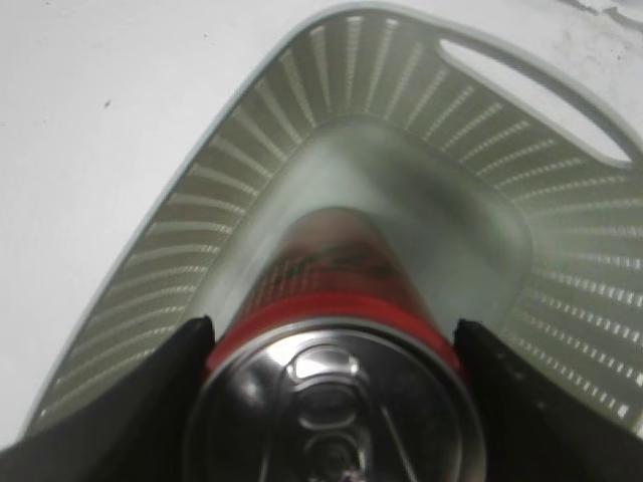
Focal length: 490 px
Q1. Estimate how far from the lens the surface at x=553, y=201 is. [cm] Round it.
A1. 19

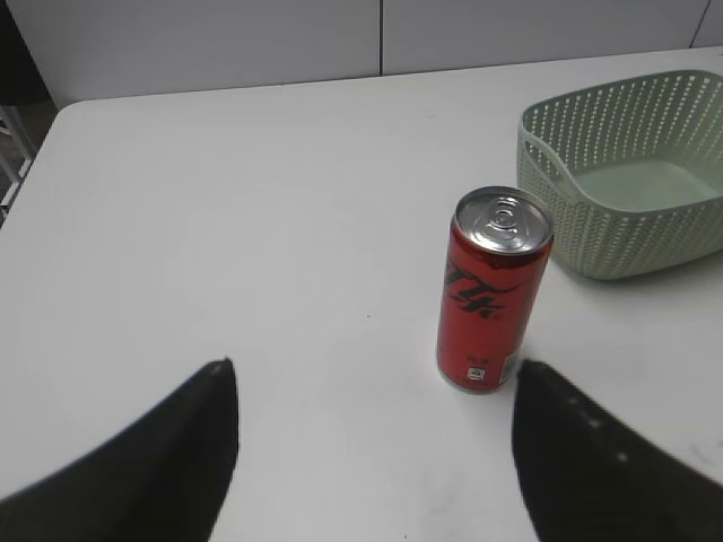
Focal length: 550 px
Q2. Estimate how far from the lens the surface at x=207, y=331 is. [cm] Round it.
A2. 41

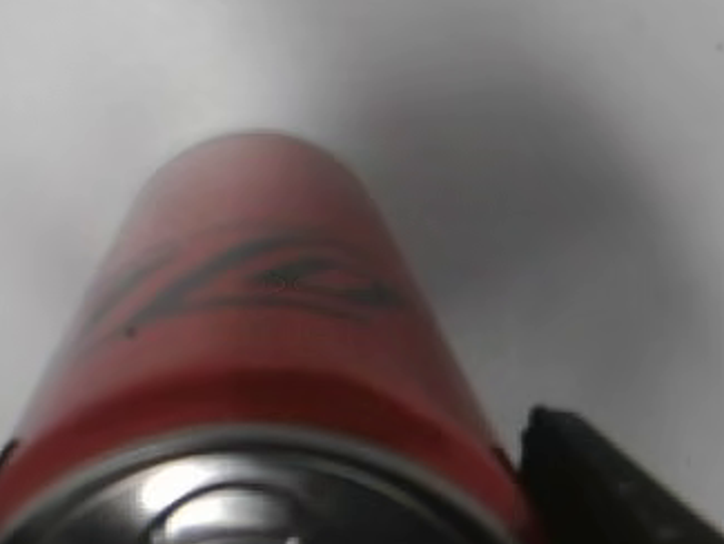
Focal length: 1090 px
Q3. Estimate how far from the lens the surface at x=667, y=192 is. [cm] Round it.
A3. 22

